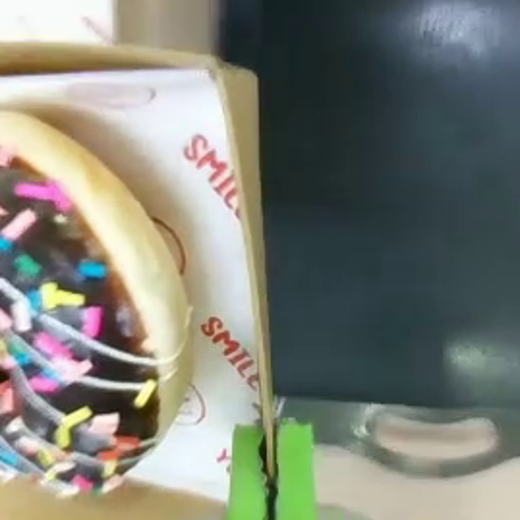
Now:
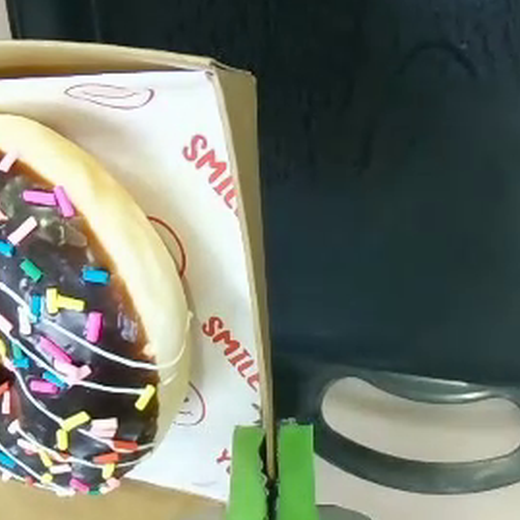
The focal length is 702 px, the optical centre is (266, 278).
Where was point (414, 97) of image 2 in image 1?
[438, 242]
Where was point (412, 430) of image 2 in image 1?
[430, 439]
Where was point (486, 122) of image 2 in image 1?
[475, 254]
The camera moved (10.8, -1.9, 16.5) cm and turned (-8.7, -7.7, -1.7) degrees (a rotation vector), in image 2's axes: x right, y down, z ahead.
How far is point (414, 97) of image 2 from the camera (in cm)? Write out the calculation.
Same point in image 1: (438, 242)
Lens distortion: too large to triangulate
Estimated depth: about 21.4 cm
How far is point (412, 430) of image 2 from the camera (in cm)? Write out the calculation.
Same point in image 1: (430, 439)
Lens distortion: too large to triangulate
Estimated depth: about 28.4 cm
